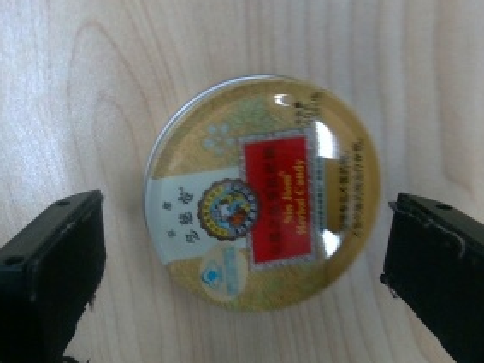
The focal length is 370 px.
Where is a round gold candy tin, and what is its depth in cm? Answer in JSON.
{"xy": [262, 190], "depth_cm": 10.6}
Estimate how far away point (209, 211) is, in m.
0.105
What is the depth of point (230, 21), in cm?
11.4
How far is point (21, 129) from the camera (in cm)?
11.3
